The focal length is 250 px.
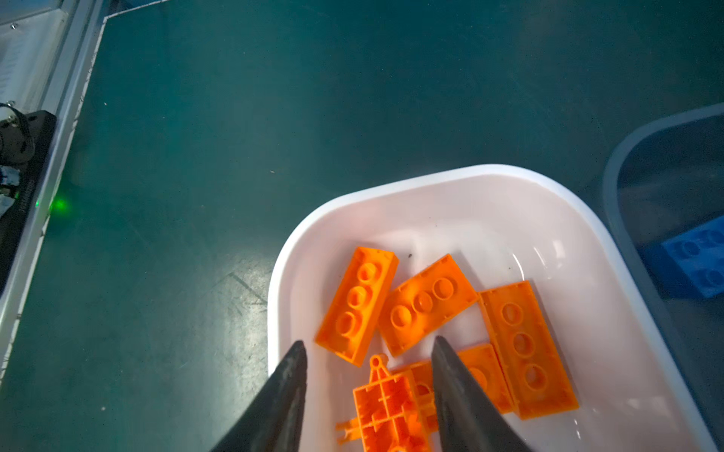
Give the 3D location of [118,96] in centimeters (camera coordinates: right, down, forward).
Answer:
(-28.6, -12.3, 29.5)

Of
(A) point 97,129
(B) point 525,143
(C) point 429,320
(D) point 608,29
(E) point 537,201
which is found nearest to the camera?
(E) point 537,201

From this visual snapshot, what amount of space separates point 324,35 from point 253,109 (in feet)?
0.361

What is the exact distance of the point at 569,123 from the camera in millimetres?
204

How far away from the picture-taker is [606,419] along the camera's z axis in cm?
13.6

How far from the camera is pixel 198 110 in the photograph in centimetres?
26.9

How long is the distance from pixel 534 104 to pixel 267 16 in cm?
30.6

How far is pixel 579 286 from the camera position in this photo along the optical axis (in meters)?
0.137

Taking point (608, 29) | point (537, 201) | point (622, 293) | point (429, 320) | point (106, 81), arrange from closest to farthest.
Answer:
1. point (622, 293)
2. point (537, 201)
3. point (429, 320)
4. point (608, 29)
5. point (106, 81)

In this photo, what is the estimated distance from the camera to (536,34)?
23.8 cm

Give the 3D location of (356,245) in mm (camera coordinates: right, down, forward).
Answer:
(-4, 23, 172)

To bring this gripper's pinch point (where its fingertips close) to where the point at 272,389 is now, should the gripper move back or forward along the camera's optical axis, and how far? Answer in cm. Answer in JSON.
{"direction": "back", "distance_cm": 2.5}

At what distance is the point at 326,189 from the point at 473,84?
0.522 ft

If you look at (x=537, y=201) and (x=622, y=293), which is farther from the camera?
(x=537, y=201)

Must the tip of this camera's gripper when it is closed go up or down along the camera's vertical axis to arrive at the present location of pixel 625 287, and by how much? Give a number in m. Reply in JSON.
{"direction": "up", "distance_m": 0.018}

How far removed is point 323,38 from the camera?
277mm

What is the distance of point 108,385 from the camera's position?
19.1 cm

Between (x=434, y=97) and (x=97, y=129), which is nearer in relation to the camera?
(x=434, y=97)

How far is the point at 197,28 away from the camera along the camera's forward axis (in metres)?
0.315

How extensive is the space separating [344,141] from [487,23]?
183 millimetres

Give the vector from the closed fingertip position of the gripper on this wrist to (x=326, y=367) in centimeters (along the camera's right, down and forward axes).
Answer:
(-2.0, 3.5, 5.3)

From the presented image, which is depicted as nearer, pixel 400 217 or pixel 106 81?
pixel 400 217

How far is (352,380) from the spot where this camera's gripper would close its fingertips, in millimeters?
83

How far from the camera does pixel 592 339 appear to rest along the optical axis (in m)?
0.134

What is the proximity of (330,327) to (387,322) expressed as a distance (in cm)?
3.7

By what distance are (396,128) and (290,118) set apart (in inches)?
4.13

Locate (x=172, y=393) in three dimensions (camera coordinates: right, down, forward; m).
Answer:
(-0.137, 0.125, 0.182)
